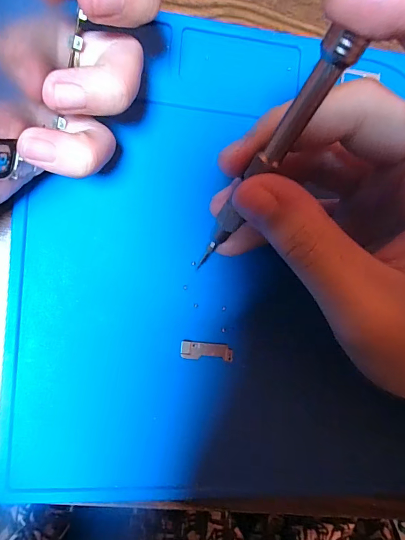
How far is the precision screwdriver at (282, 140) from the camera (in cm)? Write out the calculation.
Edges: (342, 28), (200, 267)
Real size parallel to the image plane: about 10.3 cm
Size in the image = sqrt((342 - 200)^2 + (267 - 28)^2) = 278 px
Focal length: about 360 px
Depth = focal length * real size / size in the image = 360 * 10.3 / 278 = 13.3 cm
